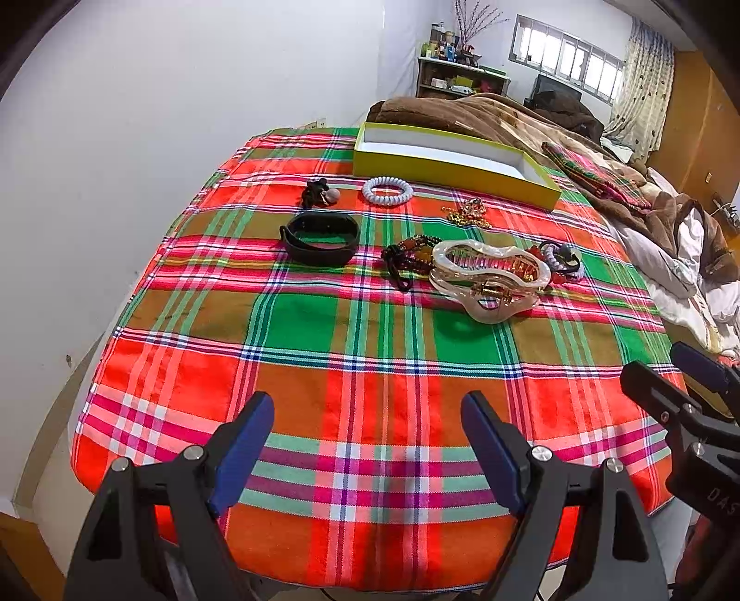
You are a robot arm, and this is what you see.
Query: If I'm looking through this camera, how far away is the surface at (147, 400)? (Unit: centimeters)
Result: 13.8
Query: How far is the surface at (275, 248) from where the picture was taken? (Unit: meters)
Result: 0.229
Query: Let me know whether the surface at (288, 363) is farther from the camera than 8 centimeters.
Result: yes
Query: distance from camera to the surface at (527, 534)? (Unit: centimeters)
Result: 4.2
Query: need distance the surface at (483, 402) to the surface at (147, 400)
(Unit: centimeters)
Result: 19.0
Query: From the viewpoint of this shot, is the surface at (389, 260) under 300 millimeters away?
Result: yes
